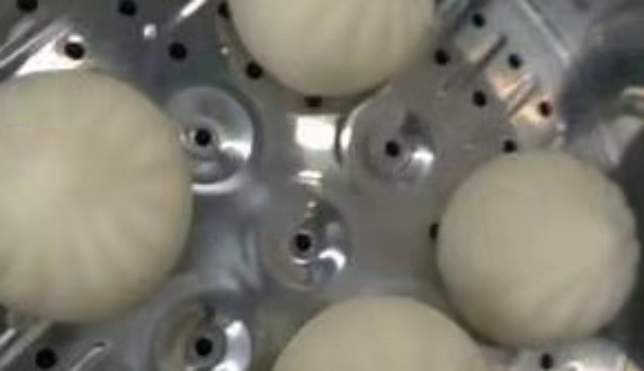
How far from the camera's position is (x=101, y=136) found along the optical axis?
21.1 cm

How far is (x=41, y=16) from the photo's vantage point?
0.262 metres

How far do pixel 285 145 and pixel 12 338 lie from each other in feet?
0.378

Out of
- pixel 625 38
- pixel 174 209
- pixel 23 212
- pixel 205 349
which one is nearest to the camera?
pixel 23 212

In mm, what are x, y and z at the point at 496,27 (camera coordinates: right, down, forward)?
(72, -64, 307)

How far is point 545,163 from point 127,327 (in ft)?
0.526

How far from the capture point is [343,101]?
0.286 m

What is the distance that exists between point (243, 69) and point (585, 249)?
0.456ft

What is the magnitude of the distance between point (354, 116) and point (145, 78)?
0.078 m

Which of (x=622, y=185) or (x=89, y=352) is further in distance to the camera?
(x=622, y=185)

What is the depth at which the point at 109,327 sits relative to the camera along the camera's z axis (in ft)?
0.801

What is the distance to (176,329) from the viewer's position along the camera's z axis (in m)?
0.250

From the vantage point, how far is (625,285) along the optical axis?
0.250 meters

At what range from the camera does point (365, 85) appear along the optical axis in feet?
0.889

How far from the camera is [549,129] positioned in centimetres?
30.2

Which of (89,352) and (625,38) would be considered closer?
(89,352)

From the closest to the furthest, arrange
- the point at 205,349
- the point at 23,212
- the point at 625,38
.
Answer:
the point at 23,212
the point at 205,349
the point at 625,38

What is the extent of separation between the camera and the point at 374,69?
265 millimetres

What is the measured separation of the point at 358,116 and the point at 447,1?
0.211ft

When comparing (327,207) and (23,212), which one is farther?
(327,207)

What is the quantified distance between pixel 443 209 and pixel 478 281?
0.035 metres

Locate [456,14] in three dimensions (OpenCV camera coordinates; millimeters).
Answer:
(55, -69, 306)

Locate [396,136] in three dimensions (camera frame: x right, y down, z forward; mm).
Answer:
(29, -18, 288)
